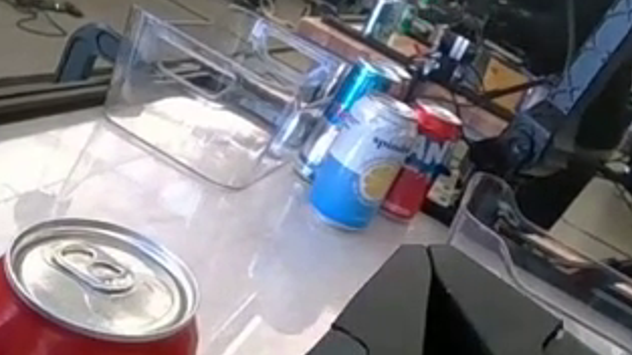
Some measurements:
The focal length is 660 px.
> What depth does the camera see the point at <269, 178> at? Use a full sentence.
The distance between the lens and the point at <269, 178> is 62.5 cm.
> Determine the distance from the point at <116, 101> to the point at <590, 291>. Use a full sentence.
The real-world distance between the point at <116, 101> and the point at <590, 291> is approximately 55.3 cm.
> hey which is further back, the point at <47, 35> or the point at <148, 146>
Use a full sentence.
Between the point at <47, 35> and the point at <148, 146>, the object deeper in the scene is the point at <47, 35>.
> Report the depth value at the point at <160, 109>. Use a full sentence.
The distance from the camera to the point at <160, 109> comes out to 65.0 cm.
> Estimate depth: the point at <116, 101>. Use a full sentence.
The point at <116, 101> appears at a camera distance of 60.6 cm.
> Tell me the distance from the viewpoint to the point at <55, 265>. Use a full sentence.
The z-distance from the camera to the point at <55, 265> is 19.0 cm.
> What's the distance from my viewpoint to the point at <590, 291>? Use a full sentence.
The point at <590, 291> has a depth from the camera of 73.7 cm.
